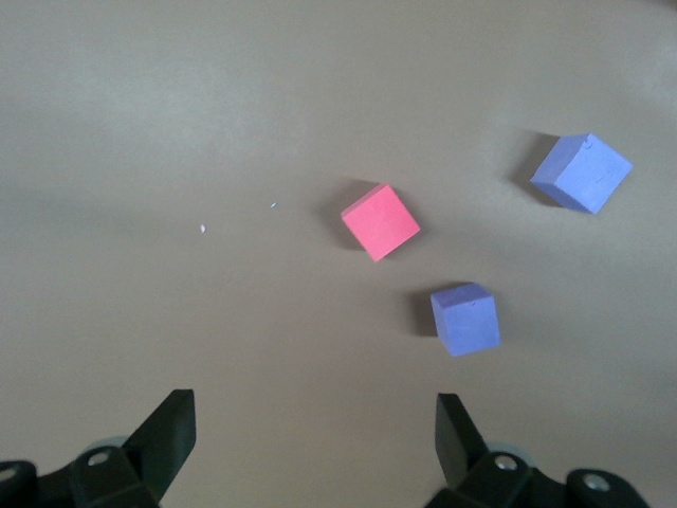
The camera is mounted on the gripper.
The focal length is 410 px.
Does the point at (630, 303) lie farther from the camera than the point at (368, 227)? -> Yep
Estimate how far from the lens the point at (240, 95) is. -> 46.0cm
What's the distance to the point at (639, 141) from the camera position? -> 47.9cm
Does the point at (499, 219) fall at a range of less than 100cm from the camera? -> Yep
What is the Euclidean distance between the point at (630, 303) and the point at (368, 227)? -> 36.6cm
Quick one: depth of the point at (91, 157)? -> 47.0cm
